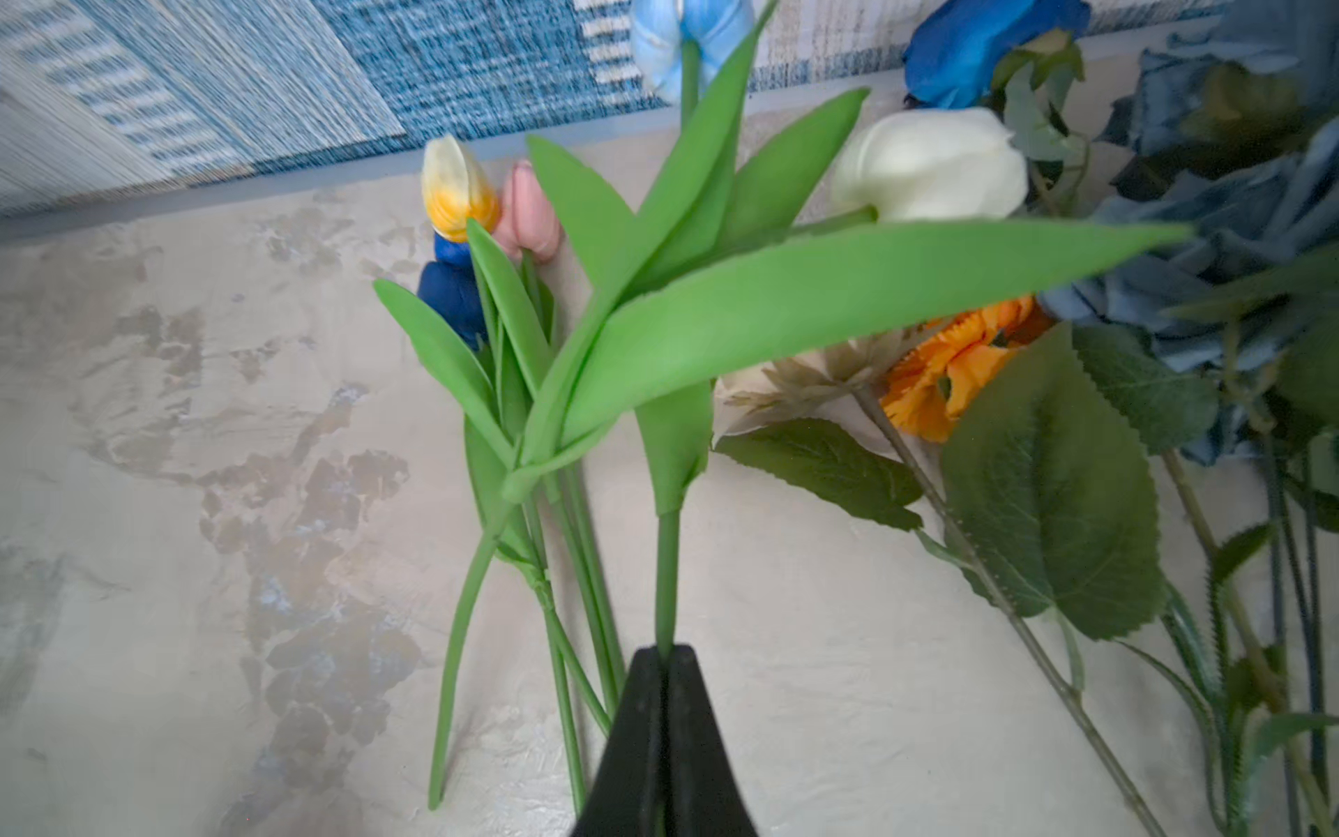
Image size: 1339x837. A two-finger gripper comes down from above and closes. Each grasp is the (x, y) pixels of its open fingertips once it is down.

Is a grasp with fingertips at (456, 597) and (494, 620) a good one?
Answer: Yes

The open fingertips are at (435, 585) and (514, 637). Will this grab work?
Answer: Yes

